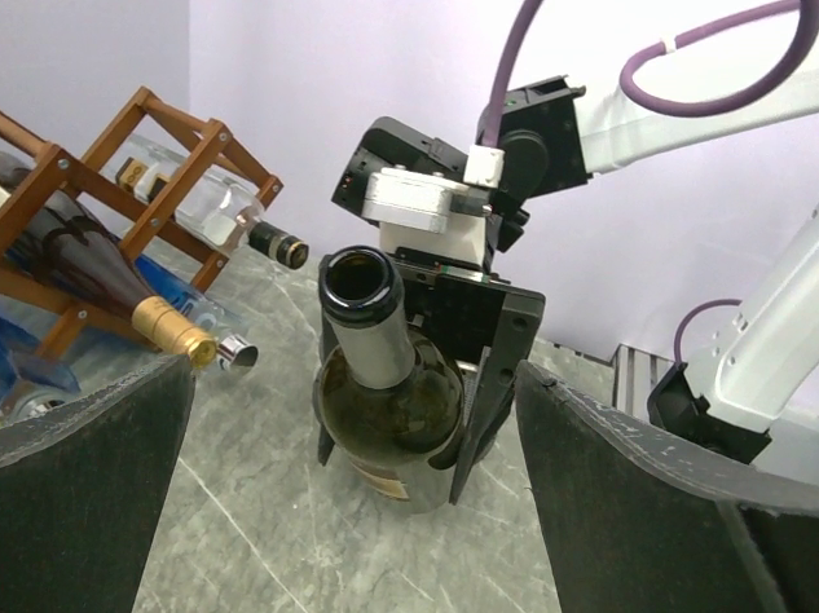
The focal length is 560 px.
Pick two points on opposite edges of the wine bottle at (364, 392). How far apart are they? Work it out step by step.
Physical size ≈ 6.8 cm
Endpoints: (321, 420), (437, 348)
Size in pixels = √((437 − 321)² + (420 − 348)²) = 137 px
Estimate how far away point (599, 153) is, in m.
0.339
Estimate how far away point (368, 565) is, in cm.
43.4
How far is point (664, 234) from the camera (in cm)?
68.0
